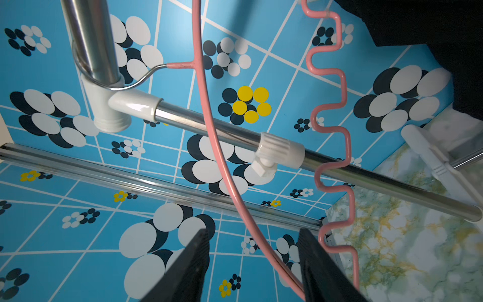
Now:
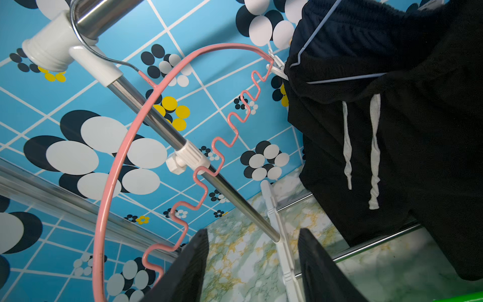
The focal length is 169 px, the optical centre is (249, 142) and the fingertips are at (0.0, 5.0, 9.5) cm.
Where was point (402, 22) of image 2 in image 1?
out of view
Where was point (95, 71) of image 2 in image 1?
[135, 111]
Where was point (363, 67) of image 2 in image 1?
out of view
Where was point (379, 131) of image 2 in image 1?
out of view
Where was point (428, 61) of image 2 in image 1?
out of view
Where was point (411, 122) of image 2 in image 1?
out of view
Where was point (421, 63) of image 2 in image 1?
out of view
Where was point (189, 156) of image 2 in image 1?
[271, 153]
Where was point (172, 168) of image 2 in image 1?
[261, 172]
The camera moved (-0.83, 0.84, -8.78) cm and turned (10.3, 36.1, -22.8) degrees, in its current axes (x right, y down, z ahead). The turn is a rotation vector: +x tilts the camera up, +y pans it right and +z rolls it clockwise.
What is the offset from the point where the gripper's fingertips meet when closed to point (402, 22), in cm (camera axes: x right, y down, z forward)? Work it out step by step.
Match in image 1: out of view, so can't triangulate
Depth by eye ≈ 19.2 cm
Right of the camera ≈ 17.4 cm
Down from the camera ≈ -12.8 cm
Offset = (right, down, depth) - fingertips = (17.4, -12.8, 19.2) - (0.0, 5.0, 9.5) = (17.4, -17.8, 9.7) cm
Between the fingers? no
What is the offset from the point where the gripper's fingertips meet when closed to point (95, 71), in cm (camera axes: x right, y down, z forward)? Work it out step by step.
Match in image 1: (135, 111)
Lens distortion: small
With the camera's turn undone = (135, 111) rotated by (-10.3, -36.1, 22.8) degrees = (-114, 2)
Disparity in x = -114 - 95 = -209 px
Pixels from centre = -114 - 249 = -363 px
Depth = (focal length * move right - pixels from centre * move ahead) / disparity = (169 * (-0.83) - (-363) * (-8.78)) / (-209) = (-140.27 - 3187.14) / (-209) = -3327.41 / (-209) = 15.9 cm
Right of the camera ≈ -14.6 cm
Down from the camera ≈ -6.2 cm
Offset = (right, down, depth) - fingertips = (-14.6, -6.2, 15.9) - (0.0, 5.0, 9.5) = (-14.6, -11.2, 6.4) cm
Between the fingers? no
